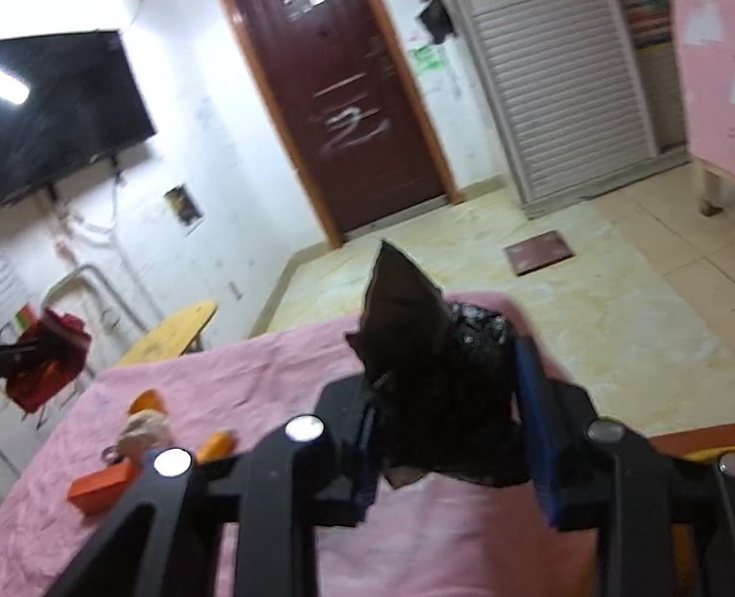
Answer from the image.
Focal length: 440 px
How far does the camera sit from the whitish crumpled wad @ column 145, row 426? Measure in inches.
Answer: 13.1 inches.
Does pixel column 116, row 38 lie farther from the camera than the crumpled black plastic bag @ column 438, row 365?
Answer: Yes.
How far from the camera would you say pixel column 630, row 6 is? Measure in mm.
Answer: 1454 millimeters.
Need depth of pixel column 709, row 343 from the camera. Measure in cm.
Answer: 94.0 centimeters.
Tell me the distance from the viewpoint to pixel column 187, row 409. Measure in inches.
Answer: 15.0 inches.
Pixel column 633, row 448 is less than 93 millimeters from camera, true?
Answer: Yes.
